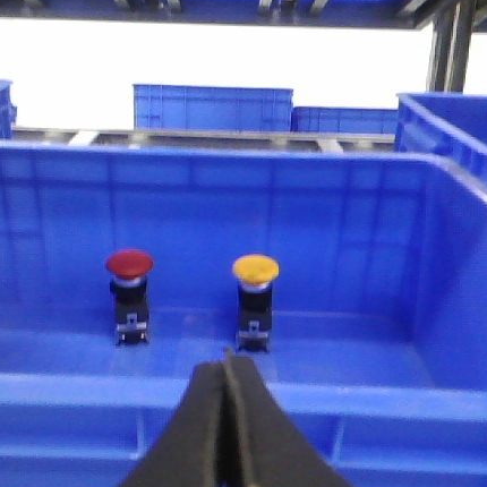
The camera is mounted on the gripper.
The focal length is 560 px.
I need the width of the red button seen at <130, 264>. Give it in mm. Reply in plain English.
The span of the red button seen at <130, 264> from edge to edge is 39 millimetres.
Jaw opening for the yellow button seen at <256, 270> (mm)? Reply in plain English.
Side to side, the width of the yellow button seen at <256, 270> is about 38 millimetres.
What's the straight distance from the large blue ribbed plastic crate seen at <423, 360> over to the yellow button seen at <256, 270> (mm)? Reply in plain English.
In the real scene, the large blue ribbed plastic crate seen at <423, 360> and the yellow button seen at <256, 270> are separated by 161 millimetres, point to point.
